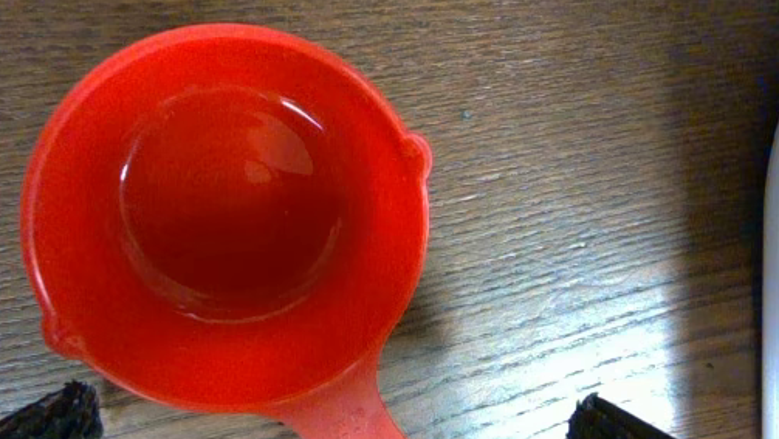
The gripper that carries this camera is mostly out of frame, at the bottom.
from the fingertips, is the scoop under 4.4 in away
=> yes
